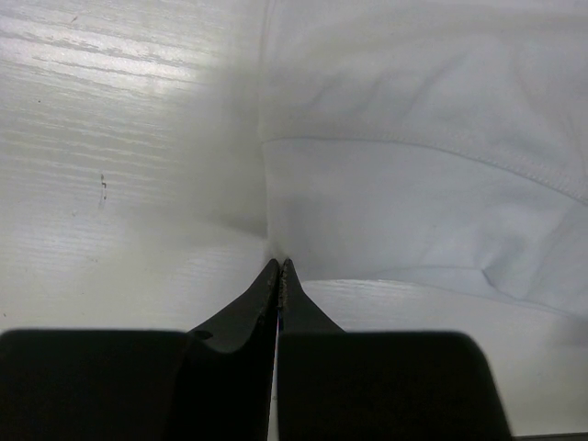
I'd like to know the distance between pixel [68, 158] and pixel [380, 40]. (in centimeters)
Roughly 14.9 cm.
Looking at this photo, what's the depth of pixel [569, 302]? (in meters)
Roughly 0.252 m.
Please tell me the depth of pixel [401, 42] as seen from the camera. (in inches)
Roughly 6.5 in.
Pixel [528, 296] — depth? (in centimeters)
Roughly 24.1 cm.
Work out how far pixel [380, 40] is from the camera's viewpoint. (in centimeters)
Roughly 16.5 cm.
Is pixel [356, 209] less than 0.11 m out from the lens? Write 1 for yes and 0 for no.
0
